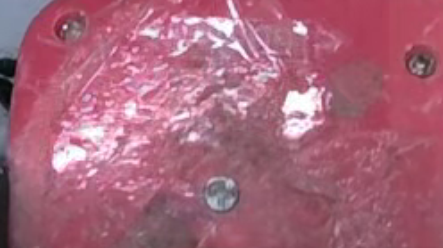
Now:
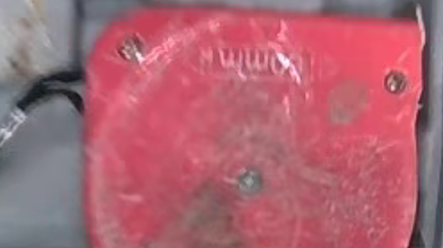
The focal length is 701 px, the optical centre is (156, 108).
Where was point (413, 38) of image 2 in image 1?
moved
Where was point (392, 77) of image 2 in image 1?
moved
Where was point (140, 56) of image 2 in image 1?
moved
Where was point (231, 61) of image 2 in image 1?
moved
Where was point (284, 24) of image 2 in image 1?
moved
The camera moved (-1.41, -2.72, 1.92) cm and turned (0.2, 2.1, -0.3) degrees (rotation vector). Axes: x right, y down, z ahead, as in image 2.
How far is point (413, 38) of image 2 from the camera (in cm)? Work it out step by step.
Same point in image 1: it moved, so can't triangulate
Estimated depth ≈ 12.5 cm
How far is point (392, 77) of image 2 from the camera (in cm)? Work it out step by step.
Same point in image 1: it moved, so can't triangulate
Estimated depth ≈ 12.5 cm
